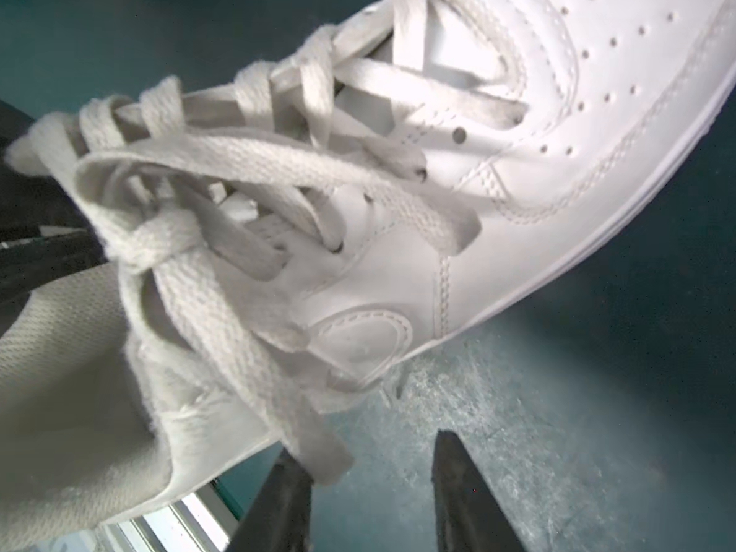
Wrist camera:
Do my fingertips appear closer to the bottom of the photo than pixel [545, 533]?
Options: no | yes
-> no
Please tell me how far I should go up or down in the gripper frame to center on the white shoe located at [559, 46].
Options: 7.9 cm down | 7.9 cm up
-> 7.9 cm up
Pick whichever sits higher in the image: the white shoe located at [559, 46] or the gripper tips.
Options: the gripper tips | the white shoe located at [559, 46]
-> the white shoe located at [559, 46]
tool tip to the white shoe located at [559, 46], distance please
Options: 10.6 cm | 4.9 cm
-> 10.6 cm
